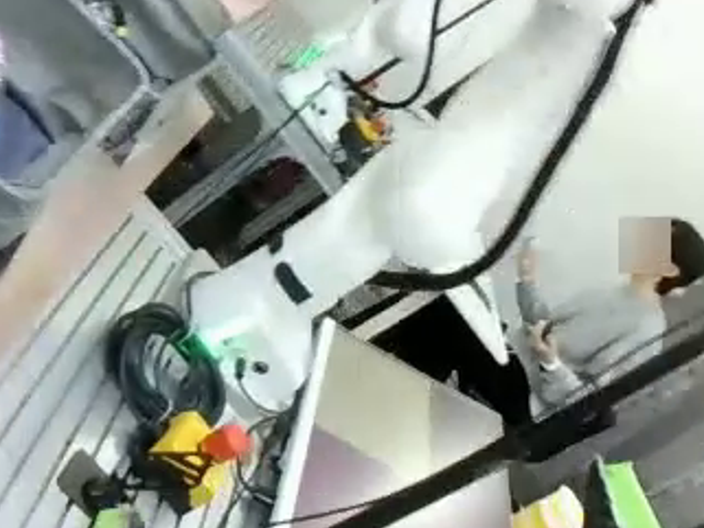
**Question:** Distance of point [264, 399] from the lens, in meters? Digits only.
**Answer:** 1.021

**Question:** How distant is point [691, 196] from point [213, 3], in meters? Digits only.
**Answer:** 2.749

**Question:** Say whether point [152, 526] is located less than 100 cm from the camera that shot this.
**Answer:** yes

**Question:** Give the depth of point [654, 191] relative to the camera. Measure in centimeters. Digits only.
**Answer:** 369.8

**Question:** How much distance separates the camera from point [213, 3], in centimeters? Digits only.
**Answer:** 185.0

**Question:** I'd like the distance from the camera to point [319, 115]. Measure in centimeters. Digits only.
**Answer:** 205.6

